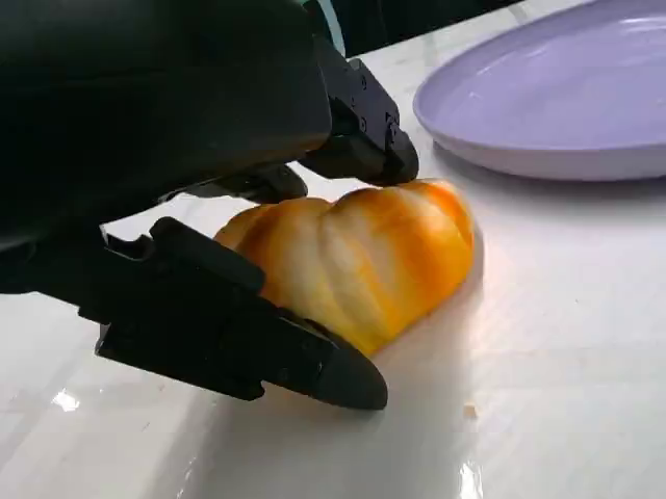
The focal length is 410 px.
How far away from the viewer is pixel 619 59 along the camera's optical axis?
0.778ft

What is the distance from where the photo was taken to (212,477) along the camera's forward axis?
0.419ft

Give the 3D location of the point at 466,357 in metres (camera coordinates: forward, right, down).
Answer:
(0.129, 0.040, 0.033)

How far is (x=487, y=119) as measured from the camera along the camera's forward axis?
0.24 m

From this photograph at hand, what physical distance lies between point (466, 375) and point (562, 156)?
8.5 cm

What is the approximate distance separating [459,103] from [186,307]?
0.22m

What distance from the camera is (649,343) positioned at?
0.364 feet

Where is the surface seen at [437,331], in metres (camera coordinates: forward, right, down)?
(0.141, 0.034, 0.028)

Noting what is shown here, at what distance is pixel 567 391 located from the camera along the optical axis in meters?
0.11

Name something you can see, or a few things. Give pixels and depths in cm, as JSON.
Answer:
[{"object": "bread", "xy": [365, 261], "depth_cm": 12.6}, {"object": "plate", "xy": [562, 103], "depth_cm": 22.6}]

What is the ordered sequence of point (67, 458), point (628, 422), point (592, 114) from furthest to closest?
point (592, 114) → point (67, 458) → point (628, 422)

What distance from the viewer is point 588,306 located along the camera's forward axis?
0.13 m

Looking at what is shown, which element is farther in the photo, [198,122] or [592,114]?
[592,114]

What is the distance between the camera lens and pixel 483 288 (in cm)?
14.8

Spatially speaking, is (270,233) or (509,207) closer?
(270,233)

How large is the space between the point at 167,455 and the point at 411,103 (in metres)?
0.28

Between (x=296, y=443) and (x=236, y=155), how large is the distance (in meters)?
0.10

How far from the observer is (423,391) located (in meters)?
0.12
